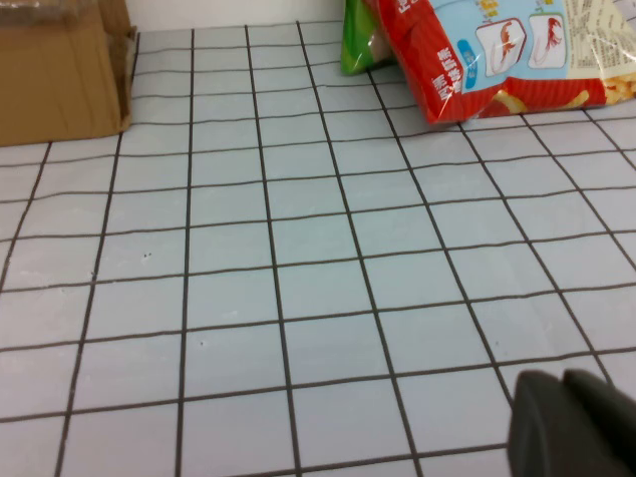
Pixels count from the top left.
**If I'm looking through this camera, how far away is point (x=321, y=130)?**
approximately 52.0 cm

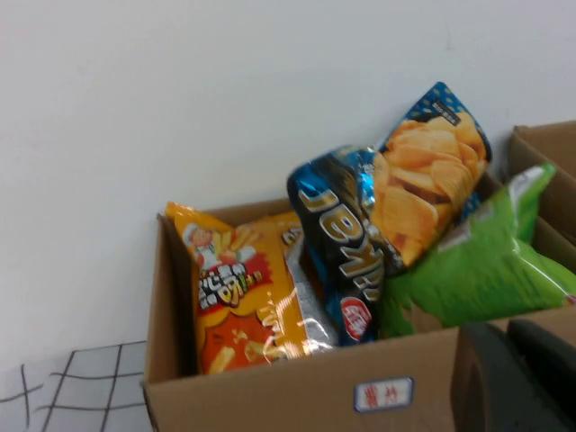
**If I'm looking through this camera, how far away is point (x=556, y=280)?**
approximately 37.6 cm

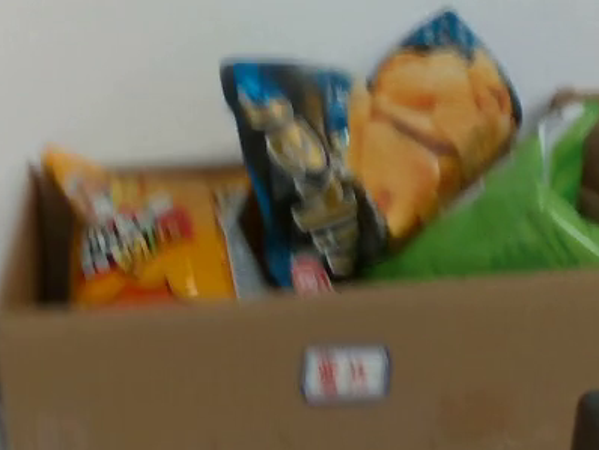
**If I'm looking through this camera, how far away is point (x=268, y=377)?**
approximately 39.6 cm

